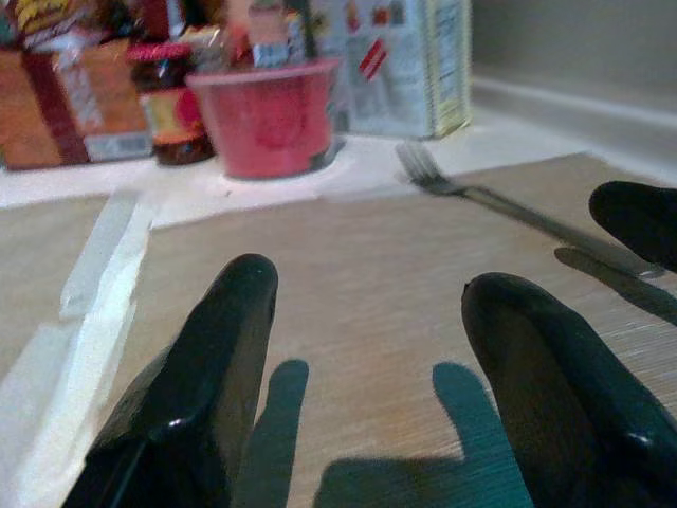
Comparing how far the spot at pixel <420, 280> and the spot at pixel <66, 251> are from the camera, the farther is the spot at pixel <66, 251>.
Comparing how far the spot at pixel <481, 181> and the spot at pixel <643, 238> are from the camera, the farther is the spot at pixel <481, 181>.
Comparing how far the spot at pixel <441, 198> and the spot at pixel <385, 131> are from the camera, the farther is the spot at pixel <385, 131>.
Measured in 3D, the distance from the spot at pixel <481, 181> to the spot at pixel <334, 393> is 8.6 inches.
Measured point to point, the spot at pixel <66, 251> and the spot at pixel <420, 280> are 8.7 inches apart.
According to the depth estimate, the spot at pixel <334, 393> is 5.8 inches from the camera.
